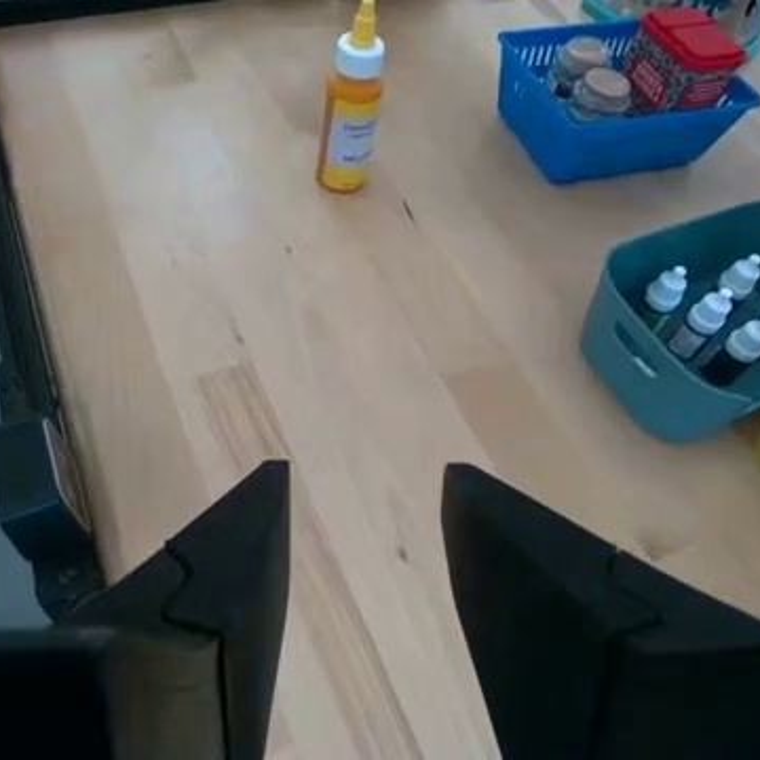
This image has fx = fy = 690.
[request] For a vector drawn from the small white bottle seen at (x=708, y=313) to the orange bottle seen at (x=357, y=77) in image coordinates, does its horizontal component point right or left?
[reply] Left
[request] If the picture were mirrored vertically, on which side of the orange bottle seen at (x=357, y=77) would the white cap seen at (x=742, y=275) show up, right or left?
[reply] Right
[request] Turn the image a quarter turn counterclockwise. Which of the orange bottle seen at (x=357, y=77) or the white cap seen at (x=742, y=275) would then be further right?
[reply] The white cap
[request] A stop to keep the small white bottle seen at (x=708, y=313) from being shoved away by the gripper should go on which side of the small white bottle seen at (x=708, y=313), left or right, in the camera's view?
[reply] Right
